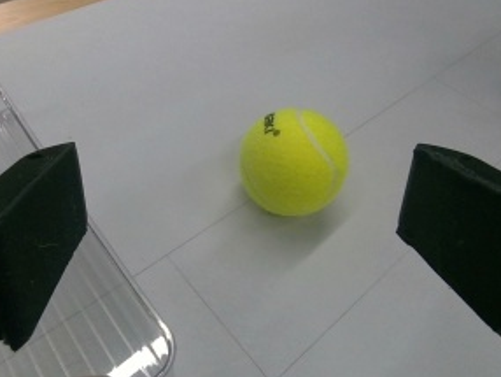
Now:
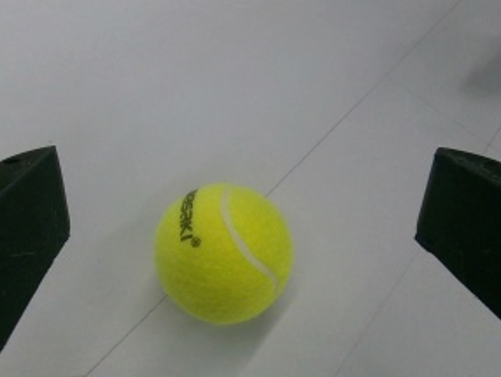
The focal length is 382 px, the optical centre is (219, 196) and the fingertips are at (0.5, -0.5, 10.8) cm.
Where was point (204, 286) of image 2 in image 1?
[279, 164]
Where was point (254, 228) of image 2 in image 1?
[321, 128]
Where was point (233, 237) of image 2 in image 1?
[305, 129]
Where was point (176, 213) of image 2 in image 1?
[261, 121]
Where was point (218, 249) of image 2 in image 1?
[292, 136]
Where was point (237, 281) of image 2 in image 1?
[305, 160]
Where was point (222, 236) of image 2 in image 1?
[297, 128]
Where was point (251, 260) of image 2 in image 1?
[317, 147]
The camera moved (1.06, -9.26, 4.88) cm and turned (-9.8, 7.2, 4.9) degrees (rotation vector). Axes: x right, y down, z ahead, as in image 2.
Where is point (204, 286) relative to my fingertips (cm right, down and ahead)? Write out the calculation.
Same point in image 1: (279, 164)
Lens distortion: small
Corrected for the turn = (279, 164) rotated by (9.8, -7.2, -4.9) degrees = (226, 94)
Shift in y = 94 - 286 = -192 px
Pixels from centre = 94 - 196 = -102 px
Depth = (focal length × move down - pixels from centre × move ahead) / shift = (382 × (-9.26) - (-102) × 4.88) / (-192) = (-3537.32 - (-497.76)) / (-192) = -3039.56 / (-192) = 15.8 cm
Right of the camera = (x - centre x) × depth / focal length = (204 - 219) × 15.8 / 382 = -0.6 cm
Down from the camera = (y - centre y) × depth / focal length = (286 - 196) × 15.8 / 382 = 3.7 cm
Offset = (right, down, depth) - fingertips = (-0.6, 3.7, 15.8) - (0.5, -0.5, 10.8) = (-1.1, 4.2, 5.0) cm
If I closed now, would that point be between the fingertips? no
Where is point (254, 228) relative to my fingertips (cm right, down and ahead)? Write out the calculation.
Same point in image 1: (321, 128)
Lens distortion: small
Corrected for the turn = (321, 128) rotated by (9.8, -7.2, -4.9) degrees = (265, 54)
Shift in y = 54 - 228 = -174 px
Pixels from centre = 54 - 196 = -142 px
Depth = (focal length × move down - pixels from centre × move ahead) / shift = (382 × (-9.26) - (-142) × 4.88) / (-174) = (-3537.32 - (-692.96)) / (-174) = -2844.36 / (-174) = 16.3 cm
Right of the camera = (x - centre x) × depth / focal length = (254 - 219) × 16.3 / 382 = 1.5 cm
Down from the camera = (y - centre y) × depth / focal length = (228 - 196) × 16.3 / 382 = 1.4 cm
Offset = (right, down, depth) - fingertips = (1.5, 1.4, 16.3) - (0.5, -0.5, 10.8) = (1.0, 1.9, 5.5) cm
If I closed now, would that point be between the fingertips? no
